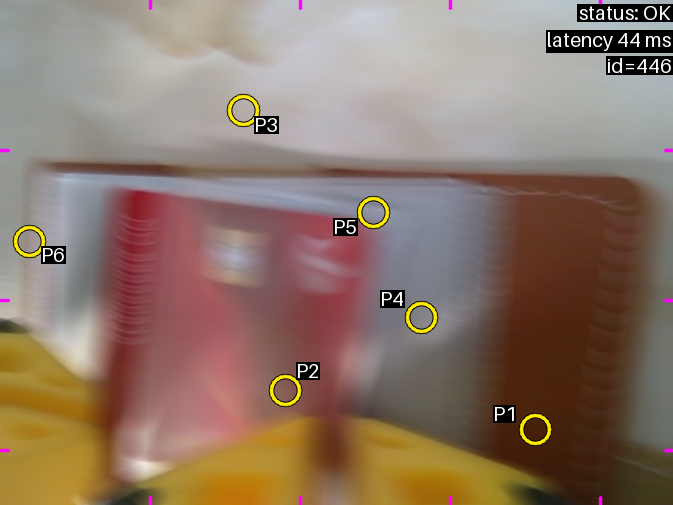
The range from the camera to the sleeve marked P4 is 3.5 in.
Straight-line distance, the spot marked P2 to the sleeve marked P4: 1.2 in.
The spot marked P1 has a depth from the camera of 3.0 in.
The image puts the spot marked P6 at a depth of 6.4 in.
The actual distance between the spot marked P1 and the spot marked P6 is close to 6.7 in.
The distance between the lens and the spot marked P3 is 4.4 in.
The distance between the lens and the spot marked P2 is 3.7 in.
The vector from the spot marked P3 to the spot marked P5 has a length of 1.8 in.
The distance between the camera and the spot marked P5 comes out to 3.5 in.
